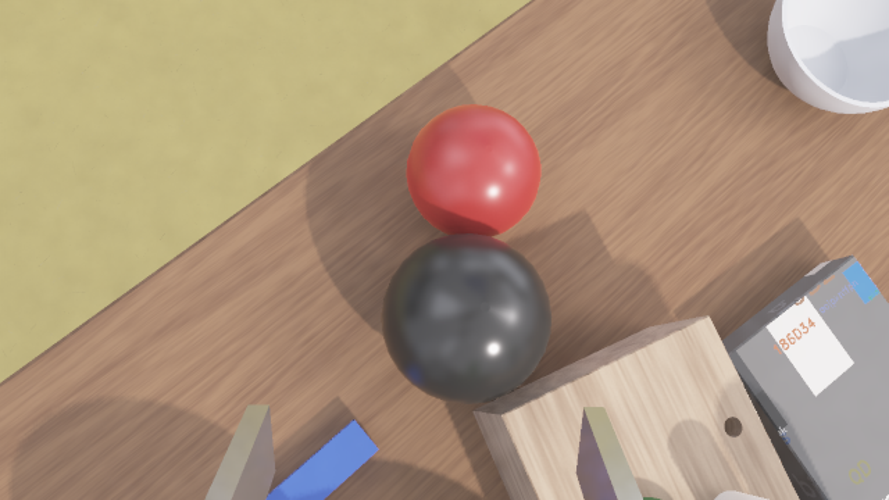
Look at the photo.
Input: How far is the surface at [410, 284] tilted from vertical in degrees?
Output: 37 deg
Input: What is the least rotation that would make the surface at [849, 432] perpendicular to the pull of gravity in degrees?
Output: 0 deg
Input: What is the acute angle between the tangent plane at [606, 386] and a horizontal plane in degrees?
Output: 0 deg
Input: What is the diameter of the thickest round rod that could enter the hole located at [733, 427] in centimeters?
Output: 0.8 cm
